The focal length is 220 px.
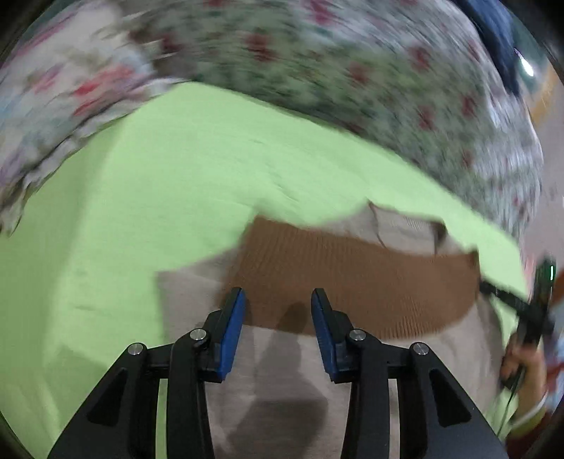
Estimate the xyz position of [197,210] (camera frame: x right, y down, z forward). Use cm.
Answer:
(-6.7, -2.3, 17.2)

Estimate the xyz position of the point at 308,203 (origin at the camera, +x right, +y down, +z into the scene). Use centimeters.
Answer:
(3.0, -3.5, 21.2)

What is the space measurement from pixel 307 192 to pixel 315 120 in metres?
0.141

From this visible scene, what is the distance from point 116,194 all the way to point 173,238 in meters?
0.073

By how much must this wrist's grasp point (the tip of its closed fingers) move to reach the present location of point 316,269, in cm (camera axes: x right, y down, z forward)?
(2.8, -1.1, 2.9)

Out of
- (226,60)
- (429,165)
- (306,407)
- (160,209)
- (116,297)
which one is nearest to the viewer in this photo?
(306,407)

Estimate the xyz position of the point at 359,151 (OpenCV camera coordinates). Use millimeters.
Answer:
(116, -123, 281)

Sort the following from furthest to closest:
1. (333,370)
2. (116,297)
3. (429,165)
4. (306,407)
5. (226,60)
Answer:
(429,165) → (226,60) → (116,297) → (306,407) → (333,370)

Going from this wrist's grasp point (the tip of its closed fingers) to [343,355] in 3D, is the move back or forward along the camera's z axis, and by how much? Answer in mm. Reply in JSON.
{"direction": "back", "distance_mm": 62}

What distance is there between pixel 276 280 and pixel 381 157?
0.269 metres

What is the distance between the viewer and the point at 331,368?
6.7 cm

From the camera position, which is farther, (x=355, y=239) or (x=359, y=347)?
(x=355, y=239)

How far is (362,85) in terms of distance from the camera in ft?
0.782

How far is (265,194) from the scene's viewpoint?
0.200 meters

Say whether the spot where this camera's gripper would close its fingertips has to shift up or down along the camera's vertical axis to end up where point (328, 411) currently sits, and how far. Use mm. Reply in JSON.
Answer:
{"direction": "down", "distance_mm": 73}

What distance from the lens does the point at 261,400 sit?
0.326ft

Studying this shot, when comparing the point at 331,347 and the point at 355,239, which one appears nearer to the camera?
the point at 331,347

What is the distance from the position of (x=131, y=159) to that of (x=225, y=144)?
0.098 metres

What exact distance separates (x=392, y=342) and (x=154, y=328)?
0.179 m

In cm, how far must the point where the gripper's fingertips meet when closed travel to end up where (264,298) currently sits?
1.1

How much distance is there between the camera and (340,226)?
0.640 ft

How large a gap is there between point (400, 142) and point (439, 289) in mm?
254

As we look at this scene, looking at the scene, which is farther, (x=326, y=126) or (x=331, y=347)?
(x=326, y=126)

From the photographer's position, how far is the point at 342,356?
0.069m

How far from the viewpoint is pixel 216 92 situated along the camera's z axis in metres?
0.234

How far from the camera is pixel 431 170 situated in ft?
1.138

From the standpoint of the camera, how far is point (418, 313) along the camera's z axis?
168 mm
